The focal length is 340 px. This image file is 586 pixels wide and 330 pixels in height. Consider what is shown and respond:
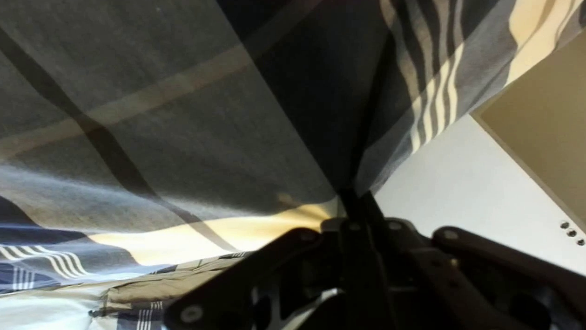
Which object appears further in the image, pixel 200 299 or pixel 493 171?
pixel 493 171

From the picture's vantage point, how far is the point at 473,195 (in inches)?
43.84

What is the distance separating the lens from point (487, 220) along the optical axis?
1.092m

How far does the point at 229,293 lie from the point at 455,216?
3.943ft

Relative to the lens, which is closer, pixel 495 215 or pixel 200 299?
pixel 200 299

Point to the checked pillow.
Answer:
(158, 114)

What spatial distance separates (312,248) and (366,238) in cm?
2.0

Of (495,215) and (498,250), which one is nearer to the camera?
(498,250)

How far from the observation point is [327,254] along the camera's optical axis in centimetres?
12.1

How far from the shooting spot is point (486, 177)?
1.090 meters

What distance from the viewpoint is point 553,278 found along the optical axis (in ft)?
0.320

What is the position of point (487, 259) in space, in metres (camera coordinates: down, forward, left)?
(0.030, 0.107, -0.061)

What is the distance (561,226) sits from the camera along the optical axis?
0.997 metres

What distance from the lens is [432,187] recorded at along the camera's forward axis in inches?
46.71

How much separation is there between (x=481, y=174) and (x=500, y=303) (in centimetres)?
113.4

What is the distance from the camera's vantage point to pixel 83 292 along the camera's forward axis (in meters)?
1.010

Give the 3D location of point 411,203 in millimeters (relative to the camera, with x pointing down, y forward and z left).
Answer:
(139, 1229, -428)
